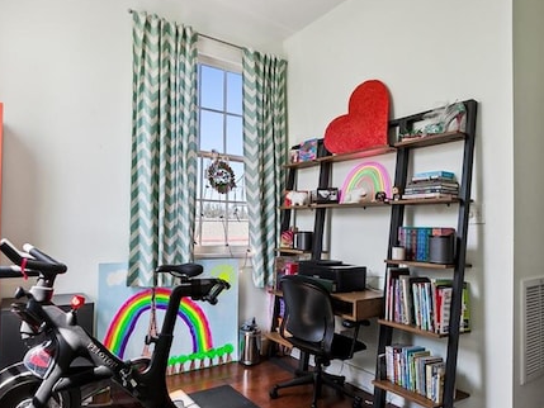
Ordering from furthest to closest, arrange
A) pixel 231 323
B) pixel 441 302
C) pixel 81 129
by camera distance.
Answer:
1. pixel 231 323
2. pixel 81 129
3. pixel 441 302

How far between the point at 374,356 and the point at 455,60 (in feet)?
7.14

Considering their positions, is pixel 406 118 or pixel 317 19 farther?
pixel 317 19

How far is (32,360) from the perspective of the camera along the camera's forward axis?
1.55 metres

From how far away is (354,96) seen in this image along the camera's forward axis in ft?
10.0

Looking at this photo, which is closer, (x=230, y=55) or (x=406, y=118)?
(x=406, y=118)

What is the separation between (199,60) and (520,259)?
113 inches

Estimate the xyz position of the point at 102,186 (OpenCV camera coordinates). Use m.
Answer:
(-1.33, -0.13, 2.68)

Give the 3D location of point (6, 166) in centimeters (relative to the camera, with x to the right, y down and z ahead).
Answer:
(-183, -26, 229)

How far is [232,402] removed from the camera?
7.99 feet

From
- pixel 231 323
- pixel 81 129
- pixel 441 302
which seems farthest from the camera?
pixel 231 323

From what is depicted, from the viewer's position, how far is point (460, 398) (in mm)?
2187

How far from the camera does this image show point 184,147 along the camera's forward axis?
296cm

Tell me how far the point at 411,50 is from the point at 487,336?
6.52 ft

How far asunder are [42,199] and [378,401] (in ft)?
8.82

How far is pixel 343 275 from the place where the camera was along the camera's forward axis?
2633 mm

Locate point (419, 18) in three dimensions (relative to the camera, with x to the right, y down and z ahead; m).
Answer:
(1.02, -1.31, 2.76)

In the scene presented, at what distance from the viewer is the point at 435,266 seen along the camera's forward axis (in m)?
2.21

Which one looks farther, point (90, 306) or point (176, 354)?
point (176, 354)

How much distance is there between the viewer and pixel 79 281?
2.51 m

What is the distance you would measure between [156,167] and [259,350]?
1874 mm

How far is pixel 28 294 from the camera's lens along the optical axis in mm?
1499

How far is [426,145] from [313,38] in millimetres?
1664
